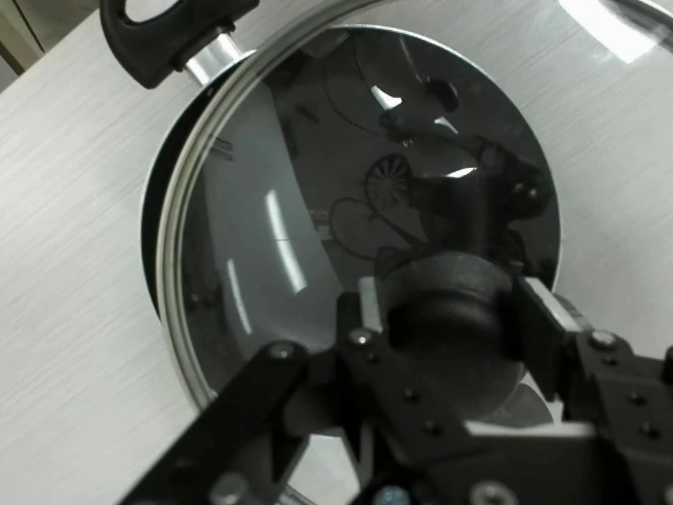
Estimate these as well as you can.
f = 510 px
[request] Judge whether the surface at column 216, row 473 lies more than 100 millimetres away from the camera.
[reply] no
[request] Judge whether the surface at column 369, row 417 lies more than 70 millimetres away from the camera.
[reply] yes
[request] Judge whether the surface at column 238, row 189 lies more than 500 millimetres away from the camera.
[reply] no
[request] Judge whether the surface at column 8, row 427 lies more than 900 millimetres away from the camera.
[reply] no
